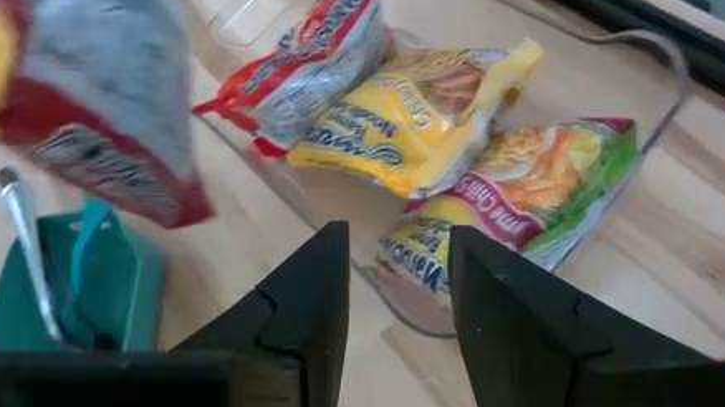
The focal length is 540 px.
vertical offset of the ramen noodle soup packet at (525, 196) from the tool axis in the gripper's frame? Move 0.046 meters down.
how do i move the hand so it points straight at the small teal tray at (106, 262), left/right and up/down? Roughly 0.188 meters left and 0.154 meters down.
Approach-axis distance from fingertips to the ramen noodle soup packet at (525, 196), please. 0.122 meters.
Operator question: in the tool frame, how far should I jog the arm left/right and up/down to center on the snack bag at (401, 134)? It's 0.016 meters right and 0.036 meters down.
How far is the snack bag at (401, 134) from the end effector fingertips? I estimate 0.183 meters.
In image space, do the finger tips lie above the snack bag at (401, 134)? No.
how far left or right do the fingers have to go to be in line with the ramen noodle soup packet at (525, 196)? It's 0.067 meters right.
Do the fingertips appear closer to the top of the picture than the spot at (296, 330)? Yes.
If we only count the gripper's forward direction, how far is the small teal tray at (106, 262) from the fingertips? Roughly 0.238 meters.
